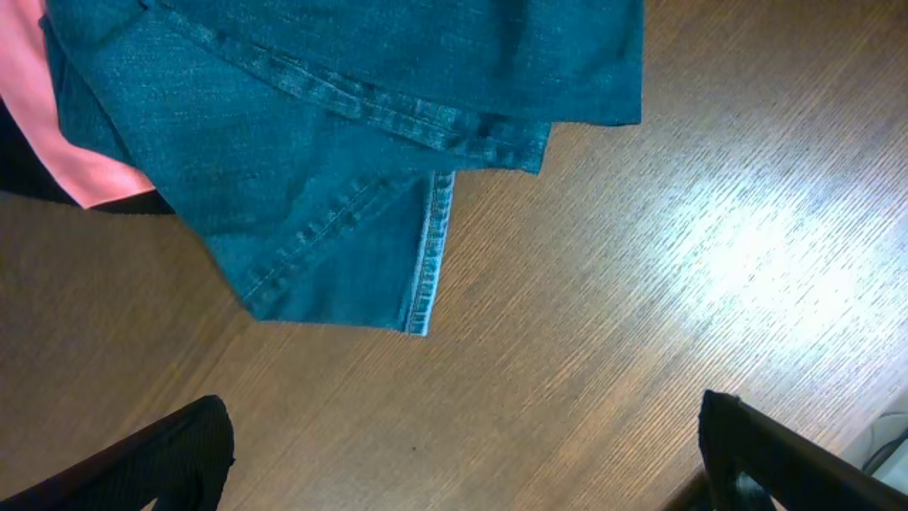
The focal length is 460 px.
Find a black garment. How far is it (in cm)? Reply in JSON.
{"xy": [26, 179], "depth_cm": 23.8}
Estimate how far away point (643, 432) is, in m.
0.31
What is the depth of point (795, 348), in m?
0.30
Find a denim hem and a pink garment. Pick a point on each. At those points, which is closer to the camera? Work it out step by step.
Denim hem: at (443, 178), depth ≈ 27.6 cm
Pink garment: at (100, 182), depth ≈ 23.8 cm
Comparison: 23.8 < 27.6
Answer: pink garment
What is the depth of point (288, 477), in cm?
32.0
